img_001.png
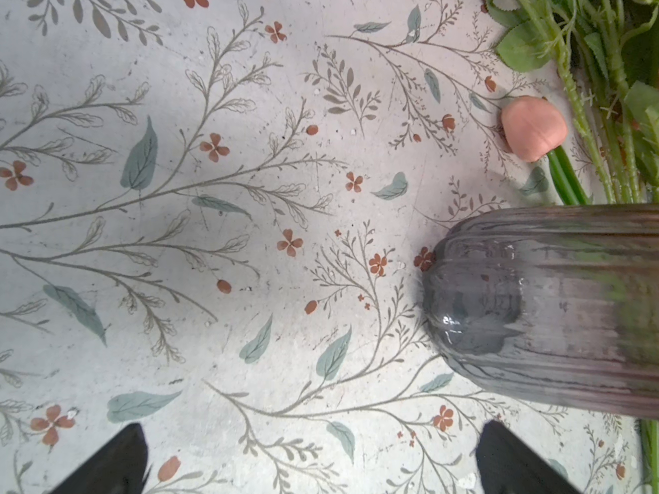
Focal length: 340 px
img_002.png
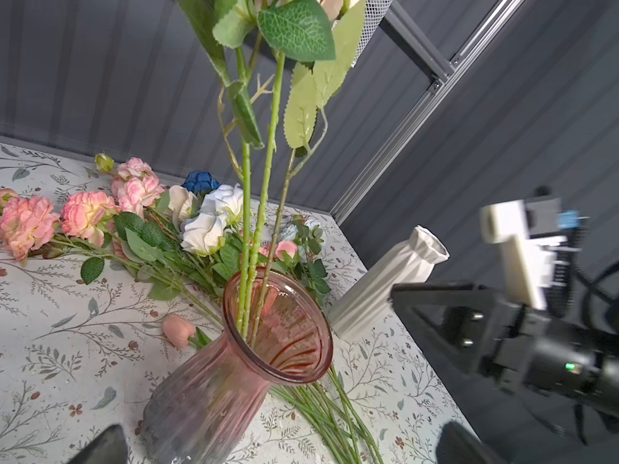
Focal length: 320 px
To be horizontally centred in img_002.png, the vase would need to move right.
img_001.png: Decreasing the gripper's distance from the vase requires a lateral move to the right.
